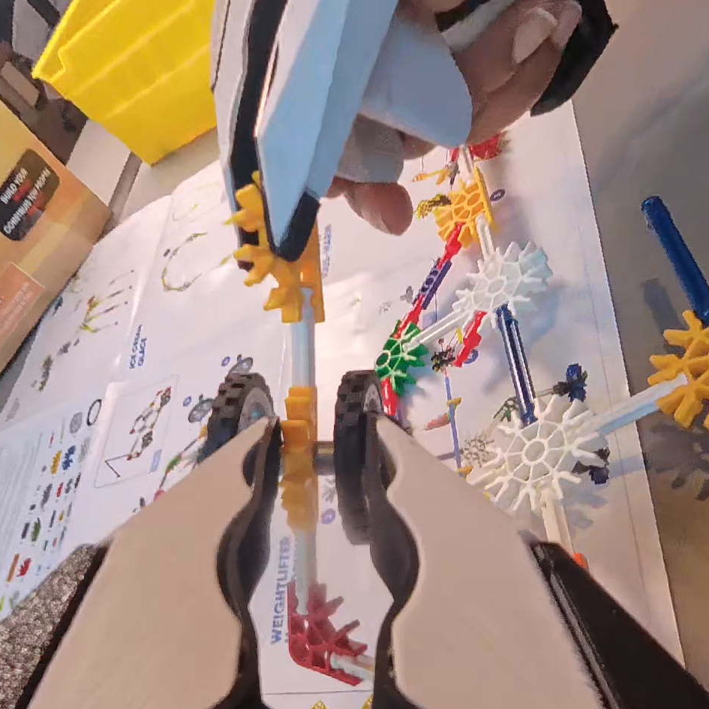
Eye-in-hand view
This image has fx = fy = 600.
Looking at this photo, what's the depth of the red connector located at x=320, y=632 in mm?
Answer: roughly 162mm
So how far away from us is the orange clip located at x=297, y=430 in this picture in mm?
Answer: roughly 142mm
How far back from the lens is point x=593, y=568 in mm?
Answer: roughly 169mm
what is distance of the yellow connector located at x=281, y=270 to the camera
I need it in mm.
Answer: roughly 154mm
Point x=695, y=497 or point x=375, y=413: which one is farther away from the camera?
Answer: point x=695, y=497
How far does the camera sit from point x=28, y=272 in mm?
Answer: roughly 512mm
